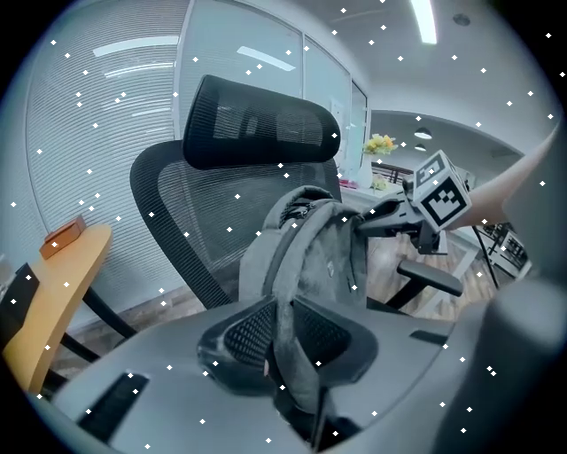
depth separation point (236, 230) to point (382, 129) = 209.5 cm
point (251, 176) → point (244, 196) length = 4.4 cm
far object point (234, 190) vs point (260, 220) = Point (260, 220)
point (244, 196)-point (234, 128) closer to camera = Point (234, 128)
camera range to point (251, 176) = 24.9 cm
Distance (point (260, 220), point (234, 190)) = 7.9 cm
